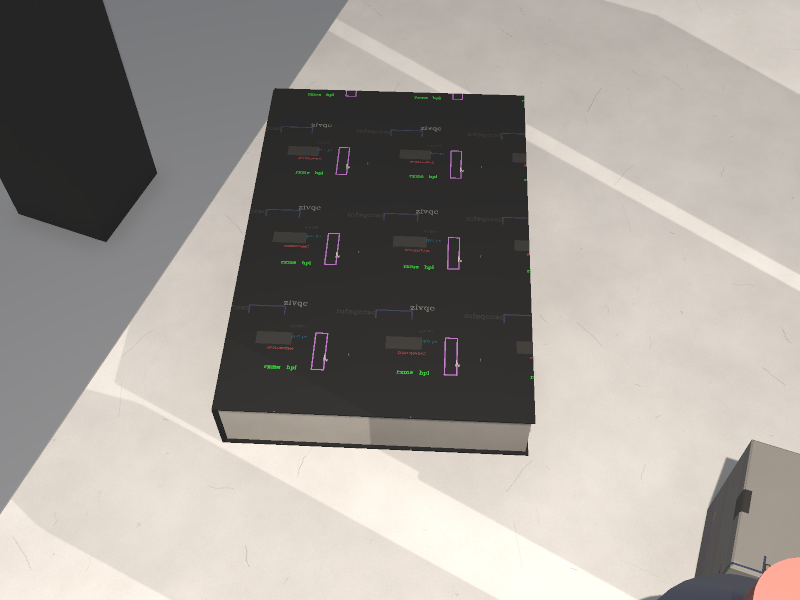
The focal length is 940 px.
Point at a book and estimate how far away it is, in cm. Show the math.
Pixel: (384, 277)
Edge pixels: (240, 263), (529, 275)
Size in the image = √((529 − 240)² + (275 − 263)²) = 289 px
Actual size ≈ 15.9 cm
Distance from the camera = focal length × actual size ÷ size in the image = 940 × 15.9 ÷ 289 = 51.7 cm
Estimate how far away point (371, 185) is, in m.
0.555
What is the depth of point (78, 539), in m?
0.466
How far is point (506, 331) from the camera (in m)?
0.493
